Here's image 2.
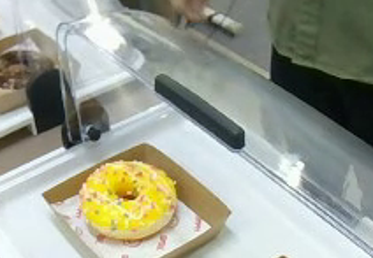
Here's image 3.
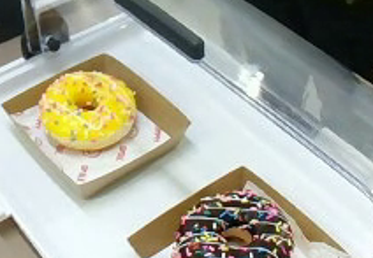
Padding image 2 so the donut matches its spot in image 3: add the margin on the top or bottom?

bottom

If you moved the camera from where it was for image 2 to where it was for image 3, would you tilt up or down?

down

